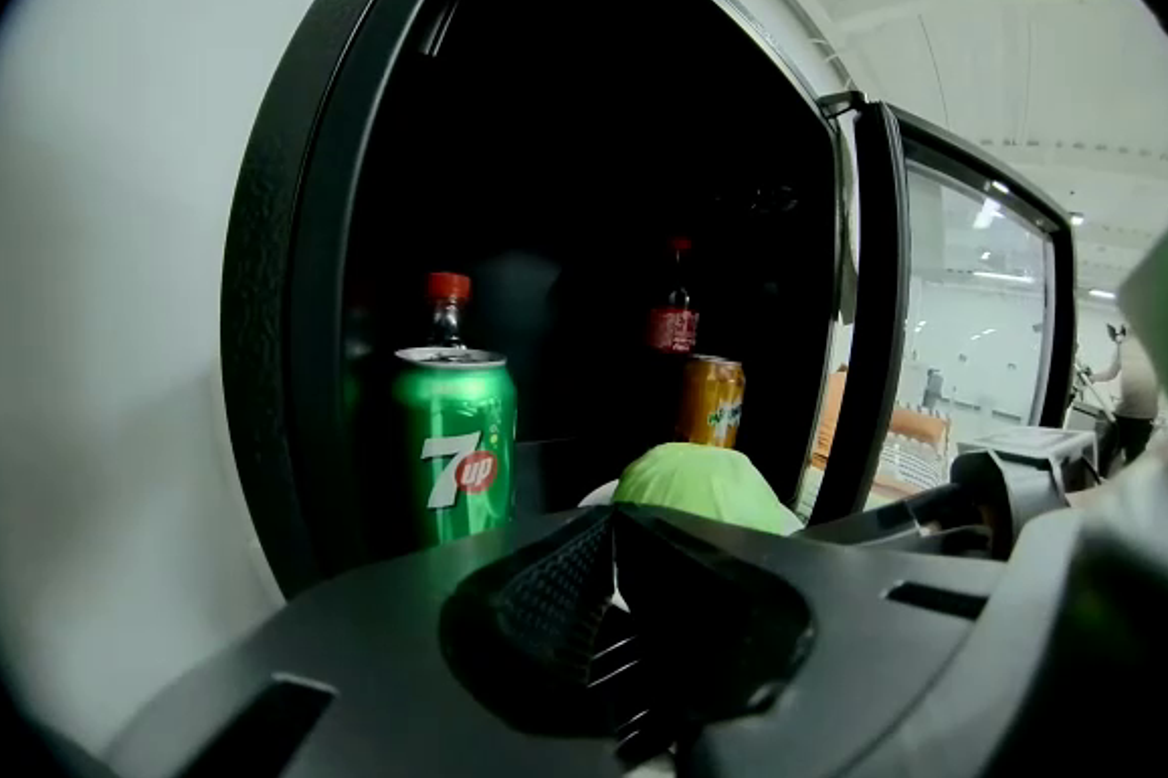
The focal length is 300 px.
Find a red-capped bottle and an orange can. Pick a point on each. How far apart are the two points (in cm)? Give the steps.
Red-capped bottle: at (445, 308), depth ≈ 18.3 cm
Orange can: at (714, 401), depth ≈ 25.9 cm
Difference across the image ≈ 21.2 cm
Depth difference = 25.9 − 18.3 = 7.6 cm
Distance = √(difference across the image² + depth difference²) = √(21.2² + 7.6²) = 22.5 cm
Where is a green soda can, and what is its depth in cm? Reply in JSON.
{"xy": [455, 445], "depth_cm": 11.4}
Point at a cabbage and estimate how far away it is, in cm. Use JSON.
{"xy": [704, 485], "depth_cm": 13.9}
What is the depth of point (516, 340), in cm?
31.8
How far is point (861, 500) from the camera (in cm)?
20.7
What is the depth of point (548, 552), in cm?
7.1
